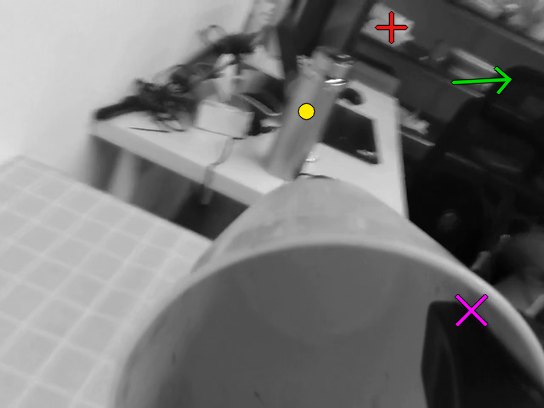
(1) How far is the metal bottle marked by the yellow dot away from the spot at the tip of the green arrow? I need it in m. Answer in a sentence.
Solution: Between the metal bottle marked by the yellow dot and the spot at the tip of the green arrow, the distance is 1.15 metres.
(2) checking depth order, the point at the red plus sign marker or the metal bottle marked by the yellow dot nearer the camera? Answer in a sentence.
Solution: In the comparison between the point at the red plus sign marker and the metal bottle marked by the yellow dot, the closer to the camera is the metal bottle marked by the yellow dot.
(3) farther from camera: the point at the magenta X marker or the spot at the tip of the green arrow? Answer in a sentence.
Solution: Comparing how far the point at the magenta X marker and the spot at the tip of the green arrow are from the camera, the farther is the spot at the tip of the green arrow.
